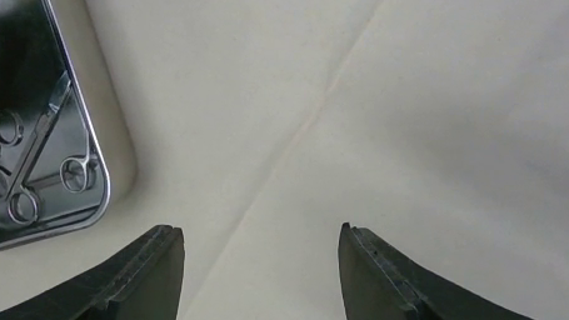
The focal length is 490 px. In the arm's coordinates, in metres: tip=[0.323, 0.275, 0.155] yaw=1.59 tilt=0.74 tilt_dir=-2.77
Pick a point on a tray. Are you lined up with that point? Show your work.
Tray: at (104, 126)
Where the gripper would land if it went straight down: (330, 158)
Offset right in the picture ≈ -0.132 m
Offset up in the picture ≈ 0.017 m
Picture right, in the arm's axes = (cos(yaw), sin(yaw)) = (cos(1.59), sin(1.59)) = (-0.019, 1.000)
Picture up, in the arm's axes = (-sin(yaw), cos(yaw)) = (-1.000, -0.019)
Move = offset right × picture right + offset up × picture up = -0.132 × (-0.019, 1.000) + 0.017 × (-1.000, -0.019) = (-0.014, -0.132) m
New position = tip + move = (0.323, 0.275) + (-0.014, -0.132) = (0.309, 0.143) m
Distance to move = √((-0.014)² + (-0.132)²) = 0.133 m
Lined up (within 0.02 m)? 0.133 ≥ 0.02, so no
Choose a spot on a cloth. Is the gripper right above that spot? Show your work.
Cloth: at (389, 58)
Where the gripper would land if it went straight down: (330, 158)
Offset right in the picture ≈ 0.030 m
Offset up in the picture ≈ 0.056 m
Picture right, in the arm's axes = (cos(yaw), sin(yaw)) = (cos(1.59), sin(1.59)) = (-0.019, 1.000)
Picture up, in the arm's axes = (-sin(yaw), cos(yaw)) = (-1.000, -0.019)
Move = offset right × picture right + offset up × picture up = 0.030 × (-0.019, 1.000) + 0.056 × (-1.000, -0.019) = (-0.057, 0.029) m
New position = tip + move = (0.323, 0.275) + (-0.057, 0.029) = (0.266, 0.304) m
Distance to move = √((-0.057)² + 0.029²) = 0.064 m
Lined up (within 0.02 m)? 0.064 ≥ 0.02, so no
